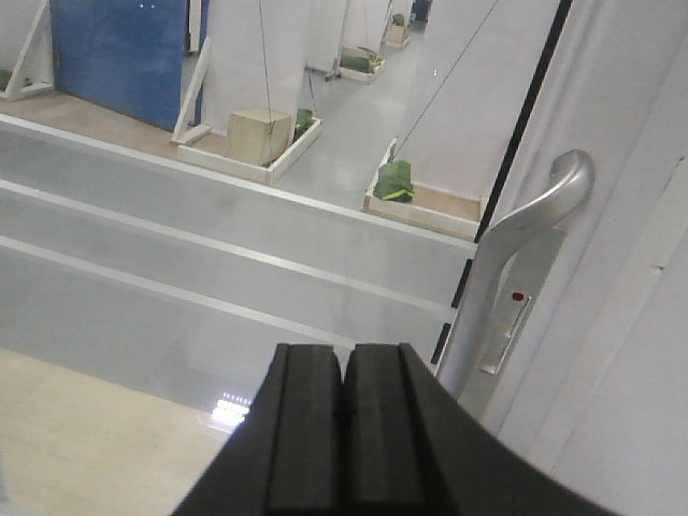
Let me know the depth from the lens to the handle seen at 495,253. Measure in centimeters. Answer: Its depth is about 36.7 cm.
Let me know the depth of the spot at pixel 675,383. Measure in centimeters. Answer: Its depth is about 39.9 cm.
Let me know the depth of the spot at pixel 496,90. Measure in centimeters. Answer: Its depth is about 42.9 cm.
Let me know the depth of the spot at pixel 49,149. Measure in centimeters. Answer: Its depth is about 47.7 cm.
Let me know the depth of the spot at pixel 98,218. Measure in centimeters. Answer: Its depth is about 49.3 cm.
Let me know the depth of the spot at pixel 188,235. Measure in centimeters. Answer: Its depth is about 47.7 cm.
